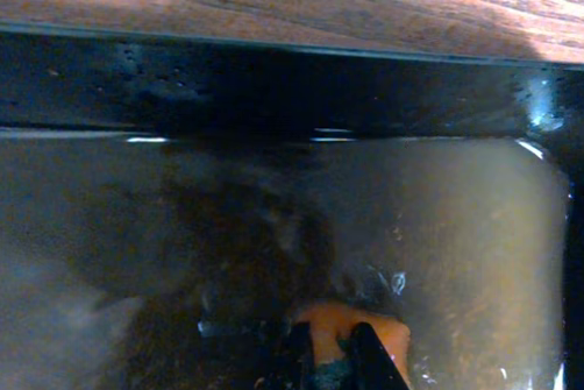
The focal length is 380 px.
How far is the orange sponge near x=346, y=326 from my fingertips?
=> 0.007 m from the fingertips.
